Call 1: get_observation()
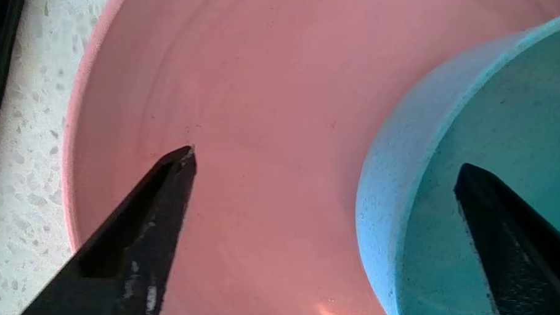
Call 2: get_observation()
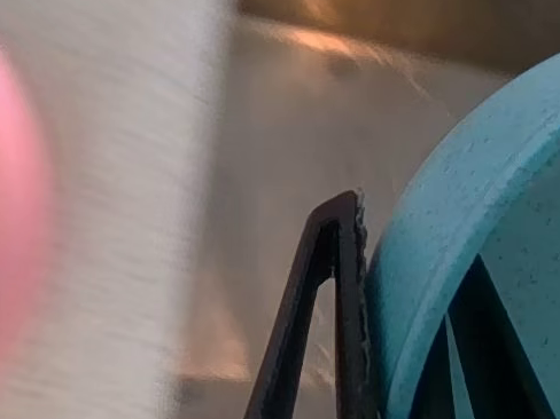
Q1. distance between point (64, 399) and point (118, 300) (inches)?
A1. Looks like 1.8 inches.

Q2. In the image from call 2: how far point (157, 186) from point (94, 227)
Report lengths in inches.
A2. Close to 1.2 inches.

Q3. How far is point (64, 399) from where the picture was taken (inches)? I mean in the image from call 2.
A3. 11.9 inches from the camera.

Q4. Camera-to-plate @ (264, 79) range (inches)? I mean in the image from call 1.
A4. The camera is 5.0 inches from the plate @ (264, 79).

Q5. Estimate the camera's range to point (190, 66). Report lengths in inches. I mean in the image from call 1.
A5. About 4.8 inches from the camera.

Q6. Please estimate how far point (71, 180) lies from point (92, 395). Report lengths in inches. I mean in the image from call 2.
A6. About 3.5 inches.

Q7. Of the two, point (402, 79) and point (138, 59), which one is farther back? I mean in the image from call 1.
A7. Point (402, 79) sits farther back.

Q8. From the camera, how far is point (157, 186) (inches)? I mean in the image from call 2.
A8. About 12.5 inches.

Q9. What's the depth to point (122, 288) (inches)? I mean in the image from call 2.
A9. I'd estimate 12.3 inches.

